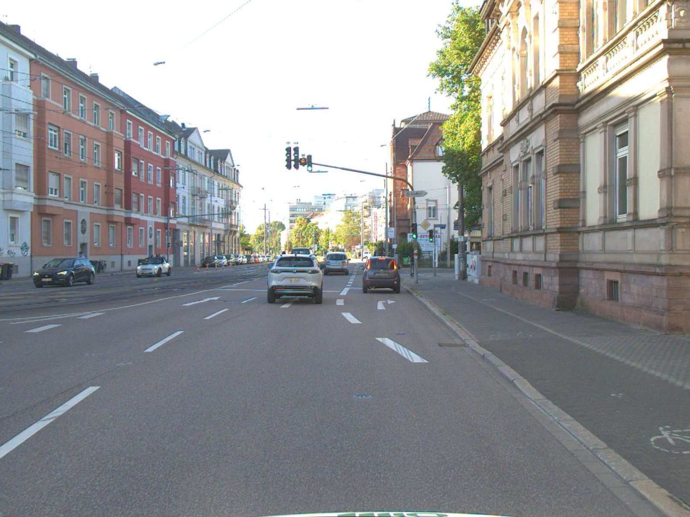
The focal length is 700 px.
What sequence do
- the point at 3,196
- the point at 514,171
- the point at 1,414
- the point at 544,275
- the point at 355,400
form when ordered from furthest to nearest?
the point at 3,196
the point at 514,171
the point at 544,275
the point at 355,400
the point at 1,414

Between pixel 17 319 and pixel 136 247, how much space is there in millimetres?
58319

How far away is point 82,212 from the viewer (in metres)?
58.1

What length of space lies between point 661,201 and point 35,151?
154 ft

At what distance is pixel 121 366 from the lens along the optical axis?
922cm

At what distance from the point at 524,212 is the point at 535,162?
7.11 ft

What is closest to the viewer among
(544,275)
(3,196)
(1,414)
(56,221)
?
(1,414)

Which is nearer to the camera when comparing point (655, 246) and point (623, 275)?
point (655, 246)

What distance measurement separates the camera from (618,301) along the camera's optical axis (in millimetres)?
15165

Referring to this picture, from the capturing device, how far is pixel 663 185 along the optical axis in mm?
13100

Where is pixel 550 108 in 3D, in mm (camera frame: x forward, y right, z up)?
(18344, 5432, 3784)

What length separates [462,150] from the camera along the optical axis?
35.6 m

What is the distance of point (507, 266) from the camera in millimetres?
24926

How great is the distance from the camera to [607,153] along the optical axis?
16.0 metres

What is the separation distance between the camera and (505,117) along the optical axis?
2468 centimetres

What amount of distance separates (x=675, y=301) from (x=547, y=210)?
7.05m

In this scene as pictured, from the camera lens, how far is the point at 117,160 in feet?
214

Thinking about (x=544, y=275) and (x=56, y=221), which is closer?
(x=544, y=275)

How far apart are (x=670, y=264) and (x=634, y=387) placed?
5.81 m

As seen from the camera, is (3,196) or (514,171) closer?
(514,171)

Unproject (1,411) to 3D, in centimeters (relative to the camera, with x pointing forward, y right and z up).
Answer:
(655, -319, -136)

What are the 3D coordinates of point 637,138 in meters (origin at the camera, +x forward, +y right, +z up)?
(14.30, 6.05, 2.36)

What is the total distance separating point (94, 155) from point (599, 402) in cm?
5992
